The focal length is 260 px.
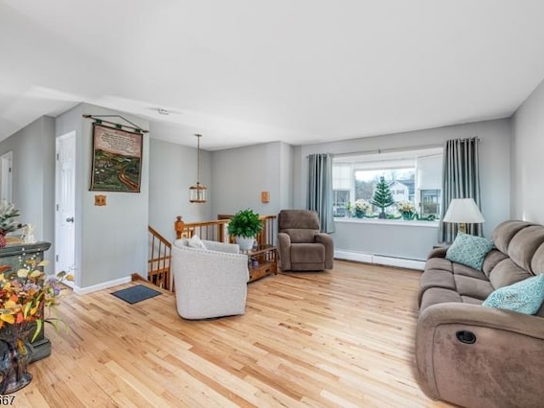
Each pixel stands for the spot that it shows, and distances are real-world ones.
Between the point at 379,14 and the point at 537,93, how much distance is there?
234 centimetres

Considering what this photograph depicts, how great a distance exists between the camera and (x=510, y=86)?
2712 millimetres

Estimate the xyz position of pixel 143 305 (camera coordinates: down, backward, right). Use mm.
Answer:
(1177, -2993, -1503)

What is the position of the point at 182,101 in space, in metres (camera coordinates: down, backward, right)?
(-1.26, -3.15, -1.10)

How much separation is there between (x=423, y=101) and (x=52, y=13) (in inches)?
140

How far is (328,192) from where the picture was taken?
519cm

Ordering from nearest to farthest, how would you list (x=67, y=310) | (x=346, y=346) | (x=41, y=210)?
(x=346, y=346) < (x=67, y=310) < (x=41, y=210)

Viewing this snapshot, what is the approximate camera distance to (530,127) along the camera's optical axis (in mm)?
2952

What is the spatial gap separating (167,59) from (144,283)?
2.99m

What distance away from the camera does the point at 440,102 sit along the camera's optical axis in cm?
316

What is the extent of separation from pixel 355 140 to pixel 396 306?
3208 millimetres

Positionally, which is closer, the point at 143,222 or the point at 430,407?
the point at 430,407

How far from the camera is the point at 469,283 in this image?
239 centimetres

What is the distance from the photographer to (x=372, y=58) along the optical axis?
218 cm

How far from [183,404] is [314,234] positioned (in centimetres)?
341

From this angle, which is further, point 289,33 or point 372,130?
point 372,130

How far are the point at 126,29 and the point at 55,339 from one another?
8.58 feet

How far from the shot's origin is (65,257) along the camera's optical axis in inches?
141

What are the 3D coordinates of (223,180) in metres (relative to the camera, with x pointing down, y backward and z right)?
(-0.57, -6.17, -1.16)

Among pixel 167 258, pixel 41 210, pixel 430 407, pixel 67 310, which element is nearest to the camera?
pixel 430 407

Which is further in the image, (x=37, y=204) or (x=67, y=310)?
(x=37, y=204)

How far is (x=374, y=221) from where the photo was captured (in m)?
4.93

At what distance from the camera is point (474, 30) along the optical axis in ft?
5.95
